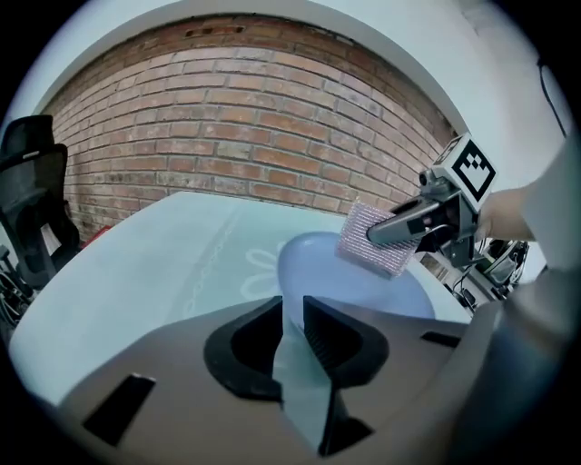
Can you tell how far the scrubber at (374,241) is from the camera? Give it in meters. 0.172 m
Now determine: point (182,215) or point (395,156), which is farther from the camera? Point (395,156)
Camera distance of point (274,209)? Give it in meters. 0.425 m
